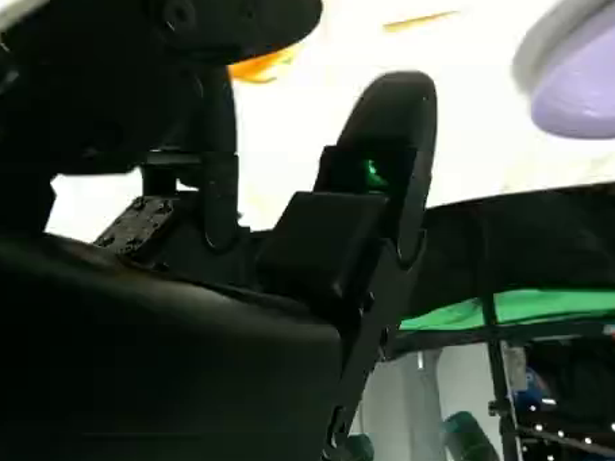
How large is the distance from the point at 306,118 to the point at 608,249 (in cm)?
76.9

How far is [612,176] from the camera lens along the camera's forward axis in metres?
0.551

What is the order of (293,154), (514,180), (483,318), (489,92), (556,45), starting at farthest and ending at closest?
1. (483,318)
2. (514,180)
3. (293,154)
4. (489,92)
5. (556,45)

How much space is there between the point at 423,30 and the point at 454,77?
0.060m

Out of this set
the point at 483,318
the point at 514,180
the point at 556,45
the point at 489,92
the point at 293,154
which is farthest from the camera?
the point at 483,318

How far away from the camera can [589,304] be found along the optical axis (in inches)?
39.37

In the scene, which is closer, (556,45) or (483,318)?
(556,45)

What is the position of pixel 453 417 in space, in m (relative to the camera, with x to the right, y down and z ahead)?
(0.410, 0.524, 1.483)

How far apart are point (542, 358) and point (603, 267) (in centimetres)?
325.8

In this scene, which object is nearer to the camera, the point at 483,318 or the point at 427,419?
the point at 483,318

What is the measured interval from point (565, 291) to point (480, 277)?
155mm

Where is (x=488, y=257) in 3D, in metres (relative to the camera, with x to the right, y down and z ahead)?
(0.319, 0.048, 0.915)

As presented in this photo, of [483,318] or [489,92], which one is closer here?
[489,92]

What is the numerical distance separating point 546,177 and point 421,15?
34.6cm

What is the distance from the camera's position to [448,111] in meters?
0.374

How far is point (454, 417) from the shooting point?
4.860 ft

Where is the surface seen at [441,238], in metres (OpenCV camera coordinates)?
(0.241, 0.014, 0.941)

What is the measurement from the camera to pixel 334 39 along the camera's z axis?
28.0cm

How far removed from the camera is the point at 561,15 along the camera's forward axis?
26.5cm

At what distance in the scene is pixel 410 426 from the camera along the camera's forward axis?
1.873m

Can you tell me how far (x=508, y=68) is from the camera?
12.46 inches

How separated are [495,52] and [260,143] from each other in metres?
0.194

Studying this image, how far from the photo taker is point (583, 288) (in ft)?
2.953
